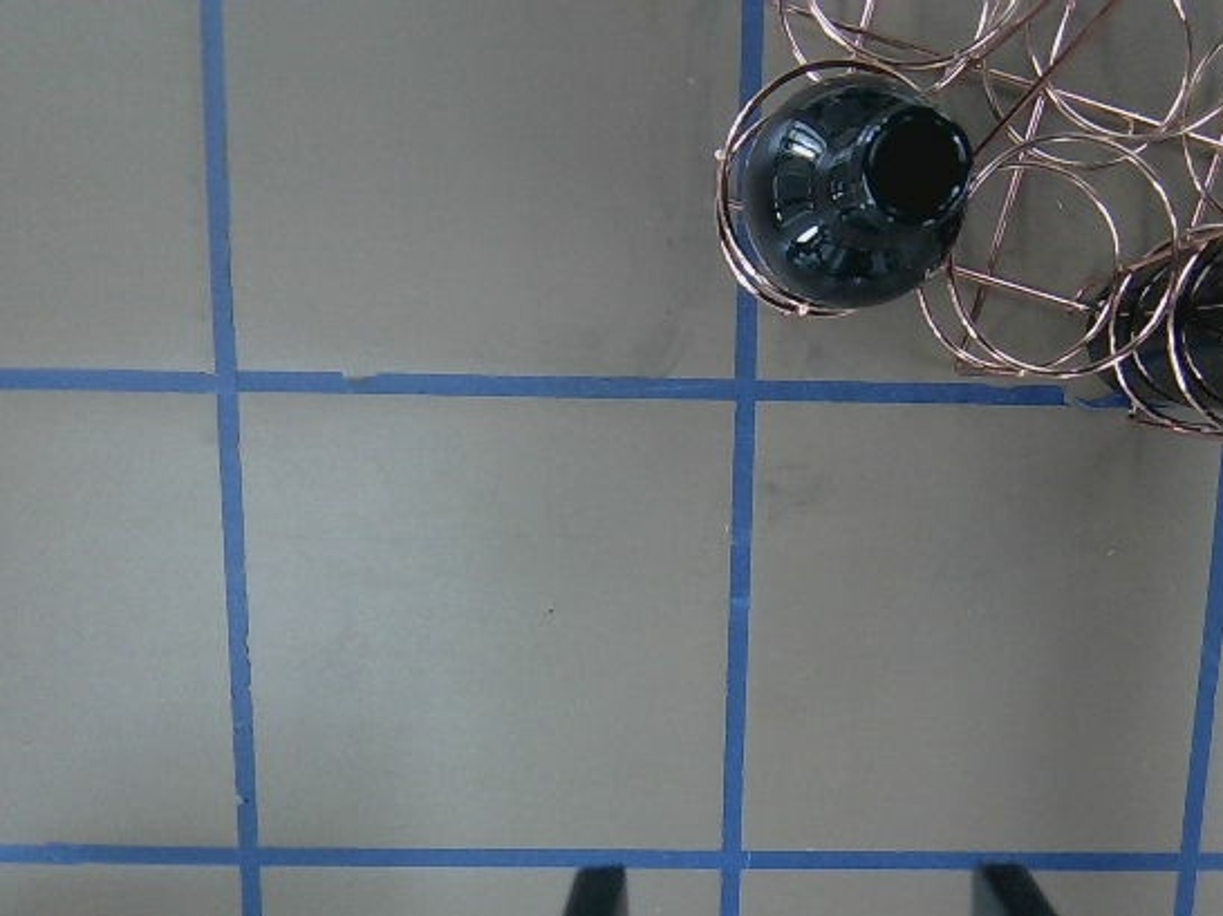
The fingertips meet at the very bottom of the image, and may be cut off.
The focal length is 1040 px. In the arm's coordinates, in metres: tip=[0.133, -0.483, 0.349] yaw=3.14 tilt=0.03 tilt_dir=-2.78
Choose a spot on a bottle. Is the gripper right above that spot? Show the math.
Bottle: at (854, 173)
Spot straight below the gripper: (729, 583)
Gap right in the picture ~ 0.025 m
Gap up in the picture ~ 0.133 m
Picture right, in the arm's axes = (cos(yaw), sin(yaw)) = (cos(3.14), sin(3.14)) = (-1.000, 0.002)
Picture up, in the arm's axes = (-sin(yaw), cos(yaw)) = (-0.002, -1.000)
Move = gap right * picture right + gap up * picture up = 0.025 * (-1.000, 0.002) + 0.133 * (-0.002, -1.000) = (-0.025, -0.133) m
Goal = tip + move = (0.133, -0.483) + (-0.025, -0.133) = (0.108, -0.616) m
Distance to move = sqrt((-0.025)**2 + (-0.133)**2) = 0.135 m
Lined up (within 0.02 m)? 0.135 >= 0.02, so no
